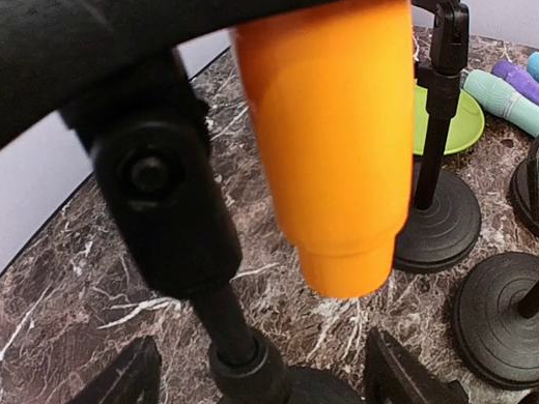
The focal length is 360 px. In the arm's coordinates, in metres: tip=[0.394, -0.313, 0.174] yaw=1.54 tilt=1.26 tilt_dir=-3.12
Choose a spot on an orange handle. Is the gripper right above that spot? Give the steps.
Orange handle: pixel (335, 144)
Spot straight below the gripper: (268, 363)
Offset right in the image ≈ 0.026 m
Offset up in the image ≈ 0.013 m
Image right, in the arm's axes = (cos(yaw), sin(yaw)) = (cos(1.54), sin(1.54)) = (0.031, 1.000)
Image up, in the arm's axes = (-sin(yaw), cos(yaw)) = (-1.000, 0.031)
Move = offset right * image right + offset up * image up = 0.026 * (0.031, 1.000) + 0.013 * (-1.000, 0.031) = (-0.012, 0.026) m
New position = tip + move = (0.394, -0.313) + (-0.012, 0.026) = (0.382, -0.287) m
Length of the move = sqrt((-0.012)^2 + 0.026^2) = 0.029 m
Lined up (within 0.02 m)? 0.029 >= 0.02, so no
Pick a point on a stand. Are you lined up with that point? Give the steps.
Stand: pixel (231, 325)
Spot straight below the gripper: (268, 363)
Offset right in the image ≈ -0.005 m
Offset up in the image ≈ 0.005 m
Image right, in the arm's axes = (cos(yaw), sin(yaw)) = (cos(1.54), sin(1.54)) = (0.031, 1.000)
Image up, in the arm's axes = (-sin(yaw), cos(yaw)) = (-1.000, 0.031)
Move = offset right * image right + offset up * image up = -0.005 * (0.031, 1.000) + 0.005 * (-1.000, 0.031) = (-0.005, -0.005) m
New position = tip + move = (0.394, -0.313) + (-0.005, -0.005) = (0.389, -0.318) m
Length of the move = sqrt((-0.005)^2 + (-0.005)^2) = 0.007 m
Lined up (within 0.02 m)? 0.007 < 0.02, so yes
